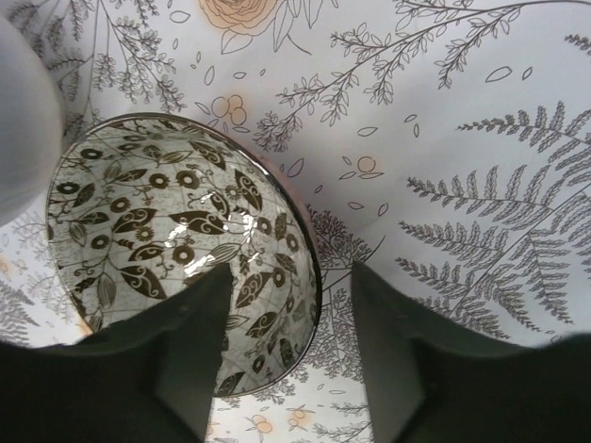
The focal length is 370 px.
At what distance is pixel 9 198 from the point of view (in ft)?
0.507

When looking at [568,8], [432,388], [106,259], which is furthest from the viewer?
[106,259]

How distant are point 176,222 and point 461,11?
0.494ft

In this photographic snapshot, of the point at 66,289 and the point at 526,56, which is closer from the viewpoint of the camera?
the point at 526,56

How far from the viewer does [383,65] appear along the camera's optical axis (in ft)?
0.478

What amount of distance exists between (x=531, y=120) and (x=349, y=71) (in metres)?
0.071

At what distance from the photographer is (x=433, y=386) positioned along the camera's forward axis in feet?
0.206

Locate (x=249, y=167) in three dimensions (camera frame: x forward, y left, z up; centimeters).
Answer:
(15.7, 2.0, 2.3)

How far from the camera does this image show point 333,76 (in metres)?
0.153

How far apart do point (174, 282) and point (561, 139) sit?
18.0 cm

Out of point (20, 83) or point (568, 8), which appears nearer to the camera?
point (568, 8)

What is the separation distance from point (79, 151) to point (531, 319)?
0.197m

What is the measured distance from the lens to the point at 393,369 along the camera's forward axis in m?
0.088

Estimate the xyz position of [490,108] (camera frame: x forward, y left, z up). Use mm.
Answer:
(140, -74, 43)

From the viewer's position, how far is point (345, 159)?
0.163m

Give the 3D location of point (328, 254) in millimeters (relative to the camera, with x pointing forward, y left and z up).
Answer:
(180, -16, -16)

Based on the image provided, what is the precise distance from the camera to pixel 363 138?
15.7cm

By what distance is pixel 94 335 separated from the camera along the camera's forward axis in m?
0.076

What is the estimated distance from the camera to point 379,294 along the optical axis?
10.7cm

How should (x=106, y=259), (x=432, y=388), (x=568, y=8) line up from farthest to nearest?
(x=106, y=259)
(x=568, y=8)
(x=432, y=388)

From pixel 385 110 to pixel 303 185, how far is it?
0.049 m

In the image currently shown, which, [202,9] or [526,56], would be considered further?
[202,9]
